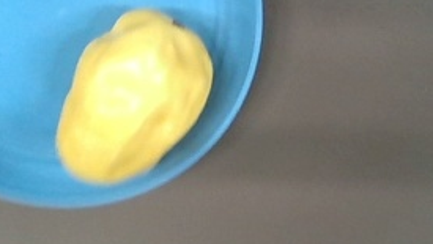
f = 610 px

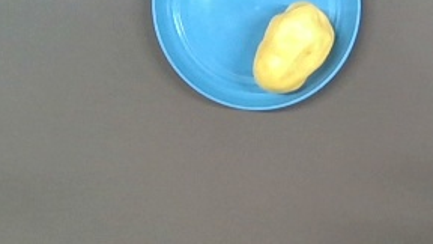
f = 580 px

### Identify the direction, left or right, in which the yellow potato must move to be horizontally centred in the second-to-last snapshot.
right

